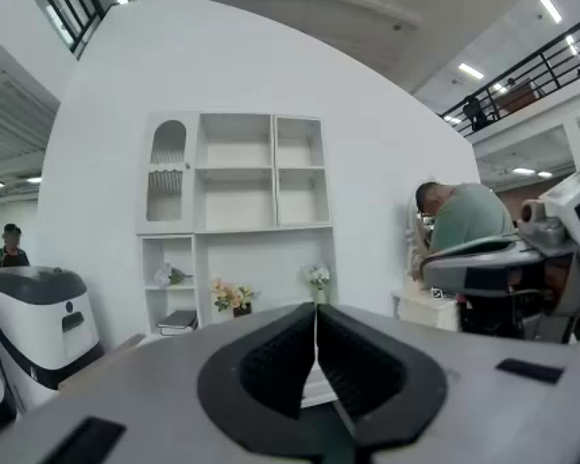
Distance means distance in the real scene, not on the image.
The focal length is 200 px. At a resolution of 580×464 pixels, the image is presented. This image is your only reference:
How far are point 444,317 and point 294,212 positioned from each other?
3.615ft

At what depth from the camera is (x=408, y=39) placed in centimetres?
309.5

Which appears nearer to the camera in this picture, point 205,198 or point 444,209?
point 444,209

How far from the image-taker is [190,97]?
1.184m

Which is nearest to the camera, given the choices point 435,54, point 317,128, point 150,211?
point 150,211

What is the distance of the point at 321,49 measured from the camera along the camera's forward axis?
1.385m

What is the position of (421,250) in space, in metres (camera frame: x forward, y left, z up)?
(1.381, -0.999, -0.164)

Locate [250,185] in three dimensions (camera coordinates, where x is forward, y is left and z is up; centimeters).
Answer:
(123.9, 25.1, 28.5)

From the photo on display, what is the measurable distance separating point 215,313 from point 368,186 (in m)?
1.315

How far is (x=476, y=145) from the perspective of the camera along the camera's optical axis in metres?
3.010

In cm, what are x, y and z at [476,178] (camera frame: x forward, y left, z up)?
(163.1, -202.4, 52.7)

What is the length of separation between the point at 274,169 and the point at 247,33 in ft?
4.692

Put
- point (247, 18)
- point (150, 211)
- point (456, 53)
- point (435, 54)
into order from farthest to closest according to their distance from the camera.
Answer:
point (435, 54)
point (456, 53)
point (247, 18)
point (150, 211)

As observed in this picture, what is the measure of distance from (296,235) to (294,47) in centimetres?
159.3

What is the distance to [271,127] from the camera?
3.376 feet

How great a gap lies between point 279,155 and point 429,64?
17.917ft

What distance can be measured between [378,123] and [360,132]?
0.222 meters

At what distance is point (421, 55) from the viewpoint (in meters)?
3.347

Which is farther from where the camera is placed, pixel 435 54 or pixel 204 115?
pixel 435 54

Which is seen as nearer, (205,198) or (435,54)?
(205,198)

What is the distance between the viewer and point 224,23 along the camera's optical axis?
124.1cm

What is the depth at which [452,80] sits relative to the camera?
3434 mm

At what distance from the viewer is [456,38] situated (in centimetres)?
247.7
